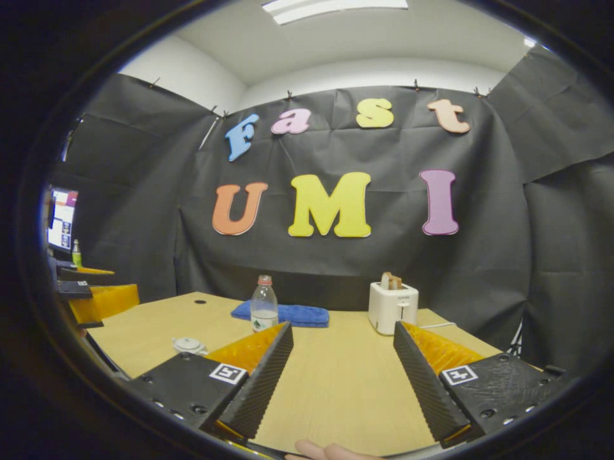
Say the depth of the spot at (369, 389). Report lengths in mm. 266
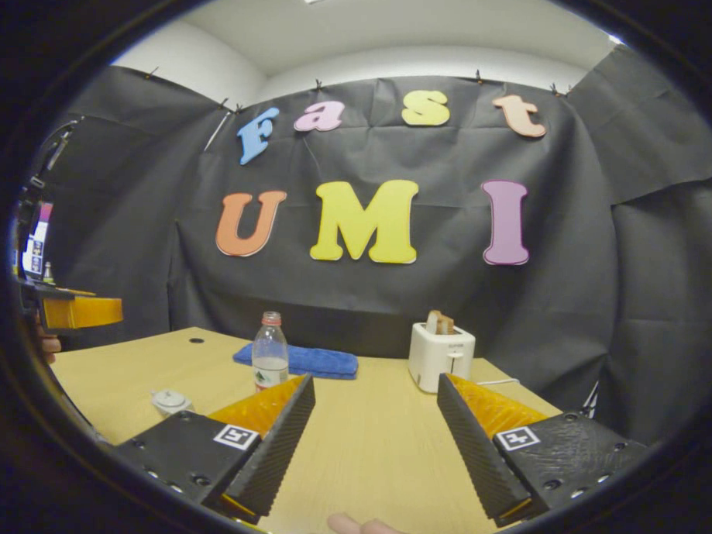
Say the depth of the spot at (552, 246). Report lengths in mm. 655
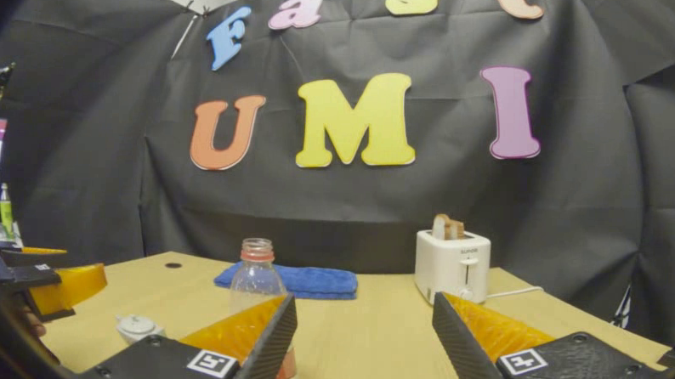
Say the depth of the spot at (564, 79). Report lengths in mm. 605
